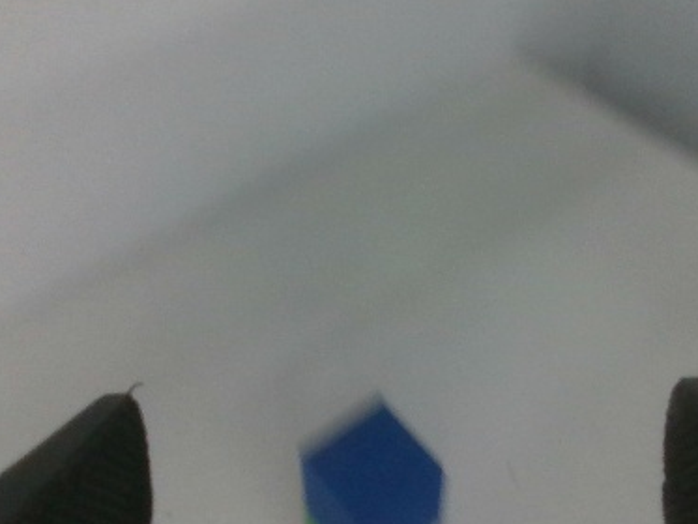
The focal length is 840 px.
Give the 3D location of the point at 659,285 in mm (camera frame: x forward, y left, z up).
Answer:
(673, -250, -19)

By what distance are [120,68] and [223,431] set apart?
0.266m

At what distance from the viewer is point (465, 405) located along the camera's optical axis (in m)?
0.603

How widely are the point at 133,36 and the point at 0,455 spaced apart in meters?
0.305

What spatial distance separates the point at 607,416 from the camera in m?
0.590

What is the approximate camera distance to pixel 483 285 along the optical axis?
2.245 ft

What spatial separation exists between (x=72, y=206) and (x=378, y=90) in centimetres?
29.6

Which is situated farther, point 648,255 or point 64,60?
point 648,255

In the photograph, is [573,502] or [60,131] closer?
[573,502]

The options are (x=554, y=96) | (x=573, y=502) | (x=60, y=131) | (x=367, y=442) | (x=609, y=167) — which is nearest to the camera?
(x=367, y=442)

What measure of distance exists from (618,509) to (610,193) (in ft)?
1.022

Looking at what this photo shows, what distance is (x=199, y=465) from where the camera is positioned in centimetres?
58.5

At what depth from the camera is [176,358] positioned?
2.137 ft

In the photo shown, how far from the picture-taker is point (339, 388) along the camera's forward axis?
2.039ft

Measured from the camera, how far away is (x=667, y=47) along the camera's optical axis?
0.929 meters

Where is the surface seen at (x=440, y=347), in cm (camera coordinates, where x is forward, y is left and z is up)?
(64.2, -7.0, -6.5)

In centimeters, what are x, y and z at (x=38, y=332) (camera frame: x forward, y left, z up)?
(67.8, 24.2, -5.5)

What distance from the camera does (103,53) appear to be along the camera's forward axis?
1.938ft

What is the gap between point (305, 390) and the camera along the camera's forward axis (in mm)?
622

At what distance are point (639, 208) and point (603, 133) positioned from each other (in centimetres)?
10.9

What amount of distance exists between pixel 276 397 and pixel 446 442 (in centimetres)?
12.8

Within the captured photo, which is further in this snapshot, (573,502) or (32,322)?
(32,322)

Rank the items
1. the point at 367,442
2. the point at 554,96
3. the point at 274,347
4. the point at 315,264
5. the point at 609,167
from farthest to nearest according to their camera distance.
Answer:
the point at 554,96
the point at 609,167
the point at 315,264
the point at 274,347
the point at 367,442
